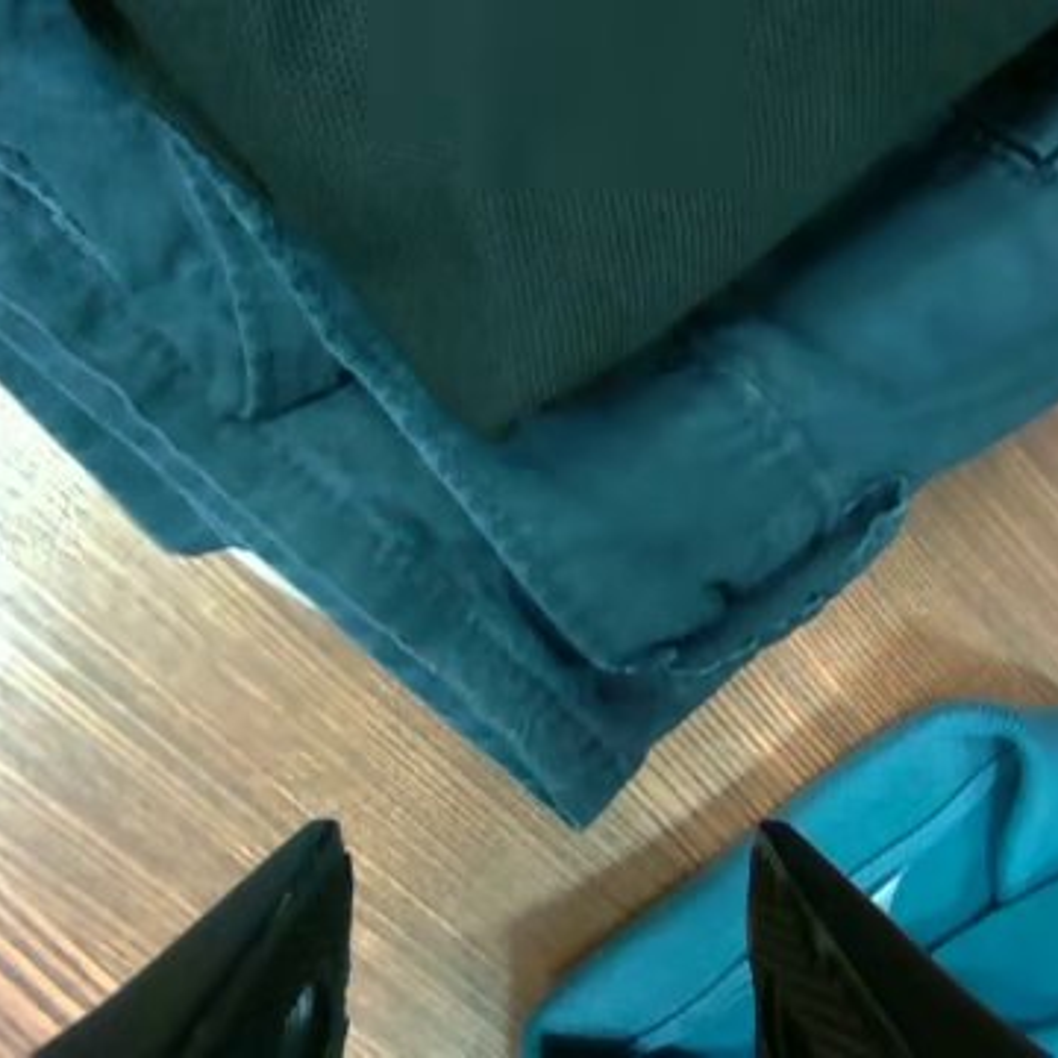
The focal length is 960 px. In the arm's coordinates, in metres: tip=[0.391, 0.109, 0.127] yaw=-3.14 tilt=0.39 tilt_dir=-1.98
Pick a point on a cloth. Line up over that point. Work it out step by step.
Cloth: at (559, 571)
Where the gripper would land: (501, 732)
Offset right in the picture ~ 0.006 m
Offset up in the picture ~ 0.026 m
Picture right, in the arm's axes = (cos(yaw), sin(yaw)) = (cos(-3.14), sin(-3.14)) = (-1.000, -0.002)
Picture up, in the arm's axes = (-sin(yaw), cos(yaw)) = (0.002, -1.000)
Move = offset right * picture right + offset up * picture up = 0.006 * (-1.000, -0.002) + 0.026 * (0.002, -1.000) = (-0.006, -0.026) m
Goal = tip + move = (0.391, 0.109) + (-0.006, -0.026) = (0.385, 0.083) m
Distance to move = sqrt((-0.006)**2 + (-0.026)**2) = 0.027 m
Lined up to begin with (within 0.02 m)? 0.027 >= 0.02, so no
